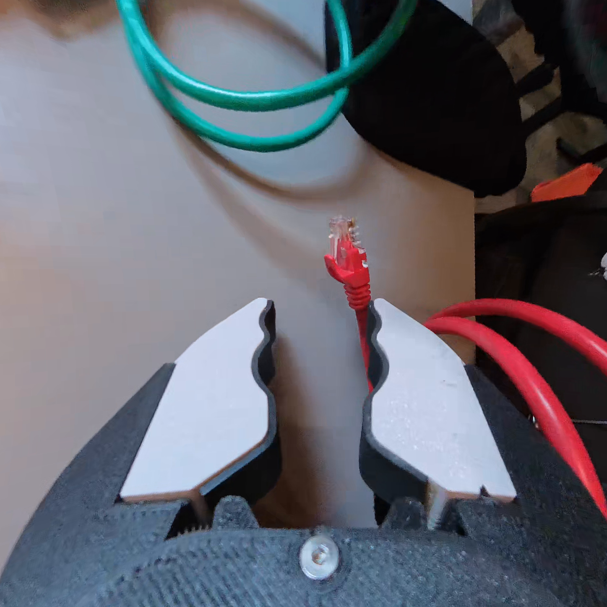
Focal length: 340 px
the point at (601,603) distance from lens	4.3 centimetres
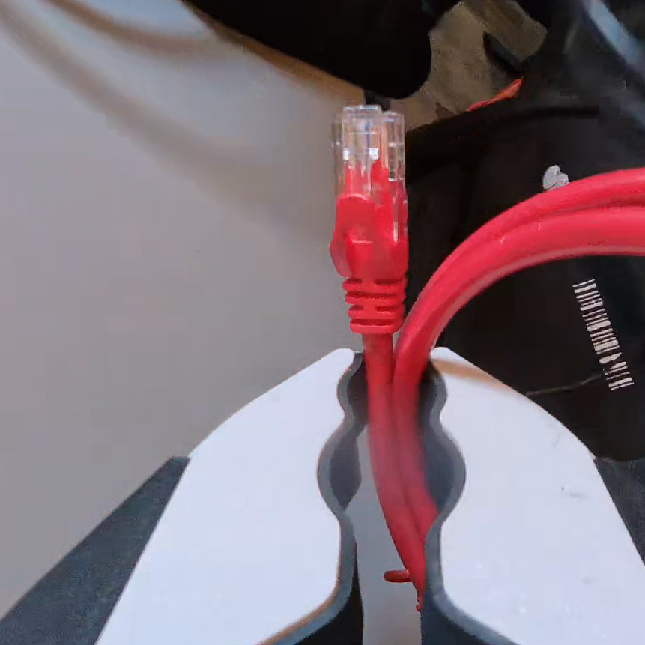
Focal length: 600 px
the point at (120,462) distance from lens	16.3 centimetres
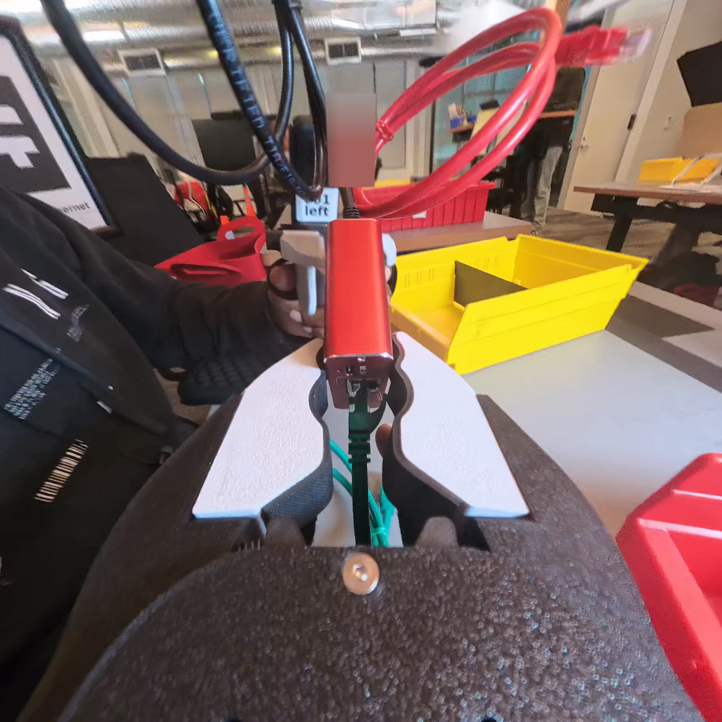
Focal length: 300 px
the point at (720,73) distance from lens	127.6 centimetres
